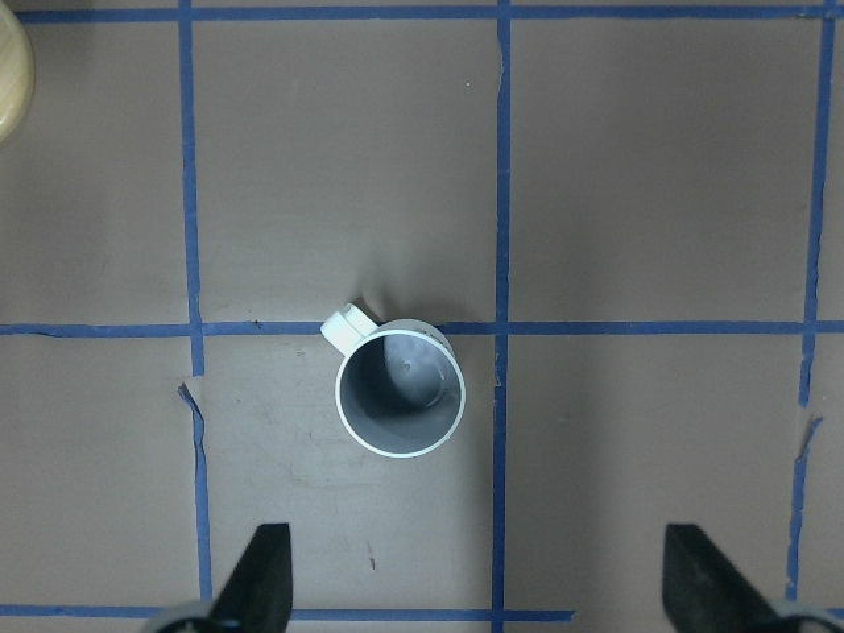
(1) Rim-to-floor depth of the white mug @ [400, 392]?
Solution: Approx. 3.9 inches.
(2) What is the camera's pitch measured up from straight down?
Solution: Approx. 8 degrees.
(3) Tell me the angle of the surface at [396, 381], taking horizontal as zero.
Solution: Approx. 3 degrees.
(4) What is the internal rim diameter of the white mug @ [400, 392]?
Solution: Approx. 3.2 inches.
